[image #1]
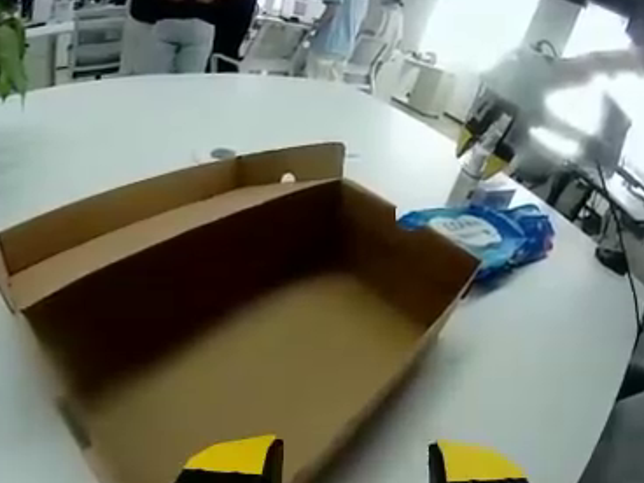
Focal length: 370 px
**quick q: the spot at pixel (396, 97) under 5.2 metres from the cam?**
yes

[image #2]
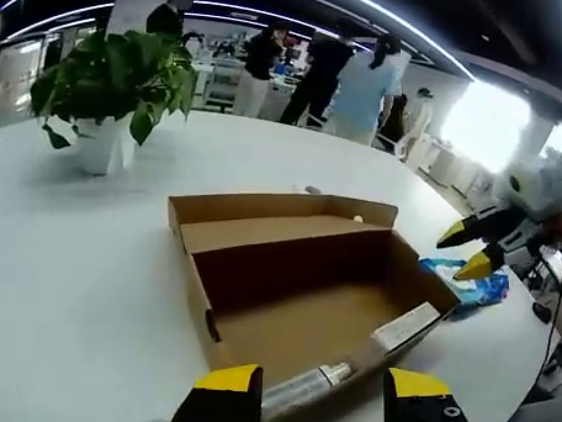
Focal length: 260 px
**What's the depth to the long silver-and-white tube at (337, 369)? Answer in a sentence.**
The distance between the lens and the long silver-and-white tube at (337, 369) is 0.216 metres.

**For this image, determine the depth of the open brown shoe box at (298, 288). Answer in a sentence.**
The open brown shoe box at (298, 288) is at a depth of 0.328 metres.

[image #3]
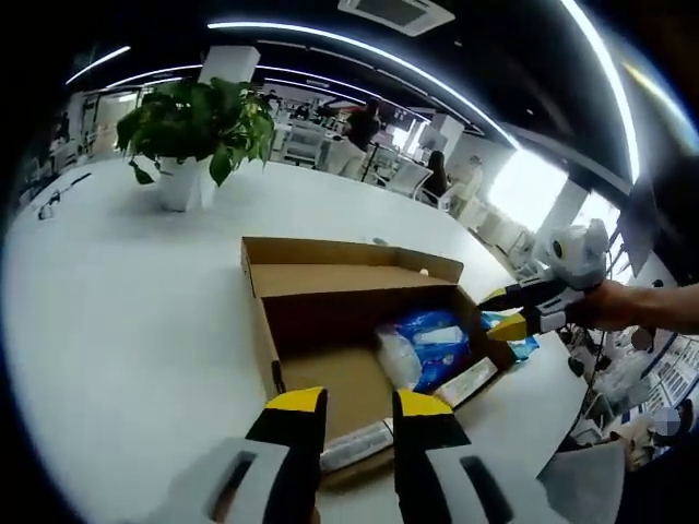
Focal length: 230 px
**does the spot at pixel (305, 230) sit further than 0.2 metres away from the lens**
yes

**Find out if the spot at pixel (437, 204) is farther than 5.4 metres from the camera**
no

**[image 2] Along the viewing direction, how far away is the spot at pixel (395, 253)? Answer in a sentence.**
Looking through the camera, the spot at pixel (395, 253) is about 0.350 metres away.

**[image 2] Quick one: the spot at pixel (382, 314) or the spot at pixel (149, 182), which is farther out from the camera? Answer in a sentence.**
Ranking the spot at pixel (149, 182) and the spot at pixel (382, 314) by depth, the farther comes out as the spot at pixel (149, 182).

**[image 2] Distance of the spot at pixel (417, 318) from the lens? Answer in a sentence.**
The spot at pixel (417, 318) has a depth from the camera of 0.249 metres.

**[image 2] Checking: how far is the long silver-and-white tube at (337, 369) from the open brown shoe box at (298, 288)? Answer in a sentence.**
The estimated distance from the open brown shoe box at (298, 288) to the long silver-and-white tube at (337, 369) is 0.128 metres.

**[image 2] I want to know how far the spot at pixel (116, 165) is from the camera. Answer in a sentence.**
The distance between the lens and the spot at pixel (116, 165) is 0.454 metres.

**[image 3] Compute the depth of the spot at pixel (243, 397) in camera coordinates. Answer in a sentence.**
The scene depth at the spot at pixel (243, 397) is 0.186 metres.

